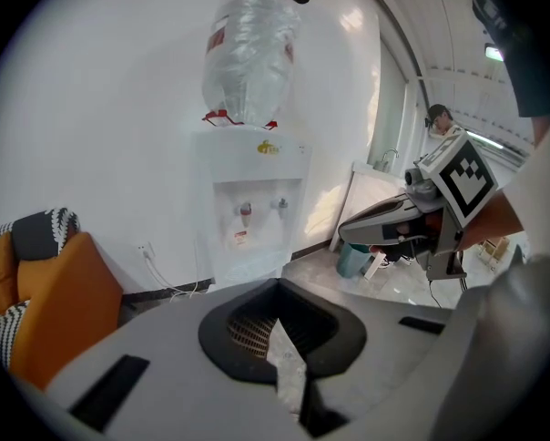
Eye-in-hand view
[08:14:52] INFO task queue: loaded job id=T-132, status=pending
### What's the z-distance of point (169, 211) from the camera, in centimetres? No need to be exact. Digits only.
47

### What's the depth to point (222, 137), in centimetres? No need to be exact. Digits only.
21

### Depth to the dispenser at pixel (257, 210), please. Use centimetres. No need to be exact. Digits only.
37

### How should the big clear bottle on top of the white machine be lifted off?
Upright, with a firm two-handed grip

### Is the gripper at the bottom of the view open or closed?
I can't tell for sure from this view whether it is open or closed.

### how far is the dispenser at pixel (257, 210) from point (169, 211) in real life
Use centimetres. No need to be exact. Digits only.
38

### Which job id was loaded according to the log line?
T-132

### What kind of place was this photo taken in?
Indoors, a room with white walls

